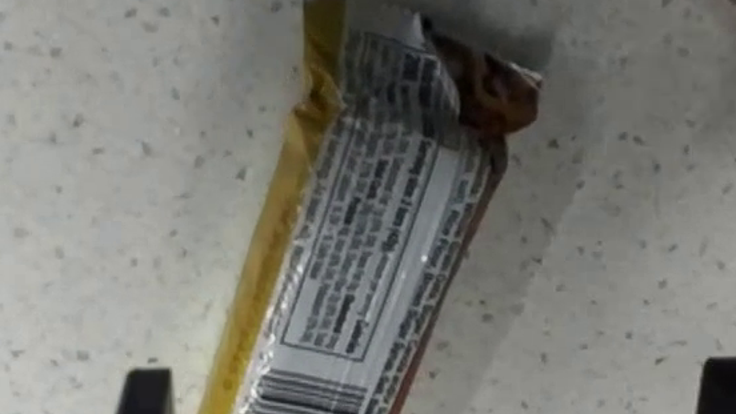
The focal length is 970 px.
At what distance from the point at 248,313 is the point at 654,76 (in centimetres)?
10.8

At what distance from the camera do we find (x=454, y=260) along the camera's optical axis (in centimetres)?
21.1

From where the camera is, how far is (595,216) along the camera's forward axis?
0.801ft

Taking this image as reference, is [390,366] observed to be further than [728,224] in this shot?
No

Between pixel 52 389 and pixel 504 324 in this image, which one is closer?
pixel 52 389

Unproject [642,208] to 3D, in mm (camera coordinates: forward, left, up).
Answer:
(246, -66, -1)

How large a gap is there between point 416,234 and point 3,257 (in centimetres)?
9.3

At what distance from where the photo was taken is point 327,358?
21.1cm

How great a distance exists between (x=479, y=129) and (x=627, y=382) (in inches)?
3.66

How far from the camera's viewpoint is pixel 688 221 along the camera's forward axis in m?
0.251

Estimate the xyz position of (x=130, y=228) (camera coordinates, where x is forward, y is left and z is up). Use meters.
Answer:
(0.218, 0.054, -0.005)

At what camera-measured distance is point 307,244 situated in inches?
7.93

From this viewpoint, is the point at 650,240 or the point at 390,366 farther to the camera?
the point at 650,240

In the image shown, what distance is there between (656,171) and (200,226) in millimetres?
110

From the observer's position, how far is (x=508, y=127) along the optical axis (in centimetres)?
21.3

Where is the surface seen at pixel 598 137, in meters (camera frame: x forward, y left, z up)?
(0.238, -0.053, 0.016)

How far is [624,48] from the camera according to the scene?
0.231 metres

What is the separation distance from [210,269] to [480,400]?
0.264 ft

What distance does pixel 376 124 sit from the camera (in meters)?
0.198

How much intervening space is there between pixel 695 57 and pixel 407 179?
0.262ft

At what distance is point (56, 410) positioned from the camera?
228 mm
